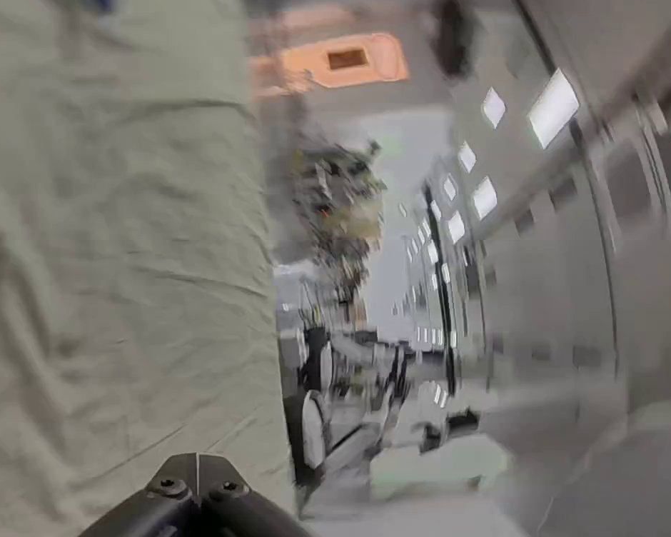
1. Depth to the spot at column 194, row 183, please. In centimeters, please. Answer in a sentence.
Seen from the camera, the spot at column 194, row 183 lies at a depth of 52.7 cm.
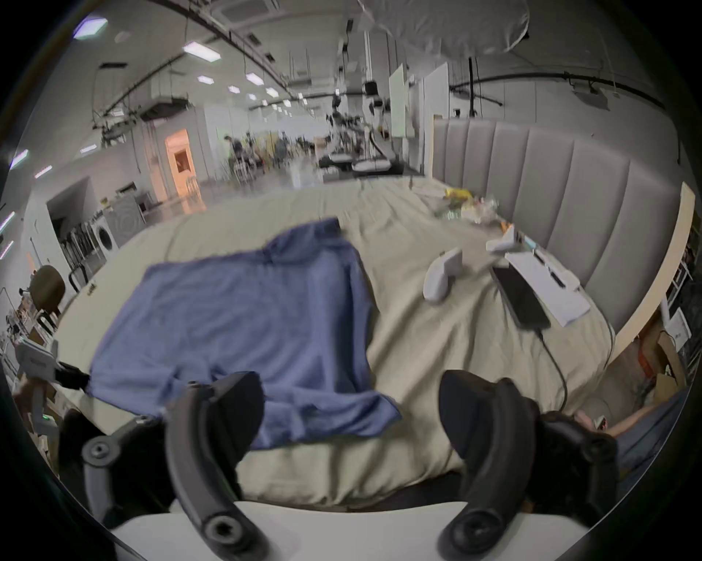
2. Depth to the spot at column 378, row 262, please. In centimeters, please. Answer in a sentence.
Seen from the camera, the spot at column 378, row 262 lies at a depth of 41.0 cm.
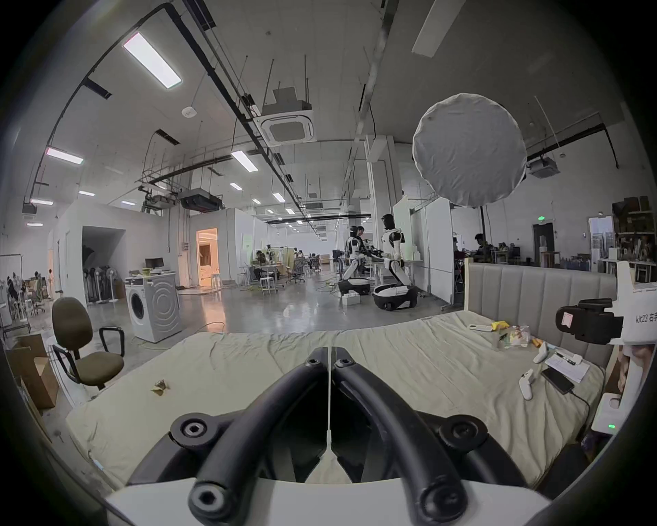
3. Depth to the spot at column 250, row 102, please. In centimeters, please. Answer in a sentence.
Seen from the camera, the spot at column 250, row 102 lies at a depth of 376.0 cm.
